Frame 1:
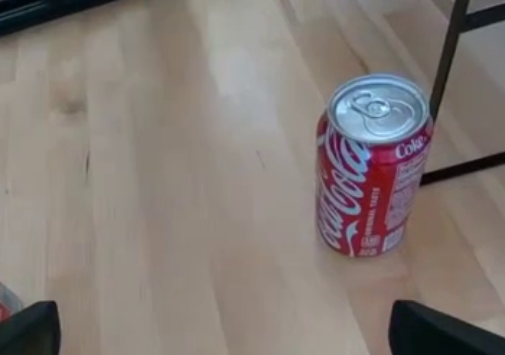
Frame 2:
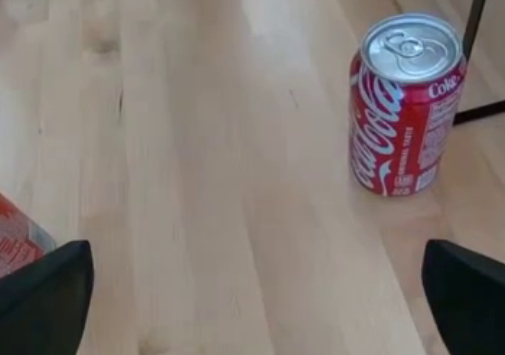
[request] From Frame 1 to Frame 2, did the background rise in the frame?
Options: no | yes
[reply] yes
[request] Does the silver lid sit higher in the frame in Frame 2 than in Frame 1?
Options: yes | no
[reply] yes
